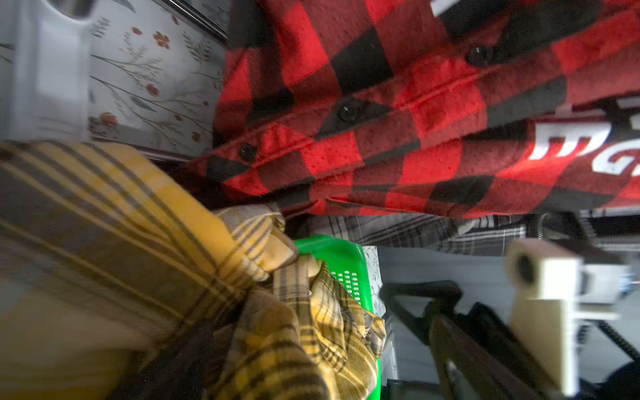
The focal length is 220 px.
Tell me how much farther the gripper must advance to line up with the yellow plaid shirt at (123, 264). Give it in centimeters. 1.2
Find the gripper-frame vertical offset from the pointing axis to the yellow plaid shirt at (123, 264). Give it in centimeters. 2.1 up
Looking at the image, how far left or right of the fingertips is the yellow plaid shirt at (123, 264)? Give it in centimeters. 8.5 left
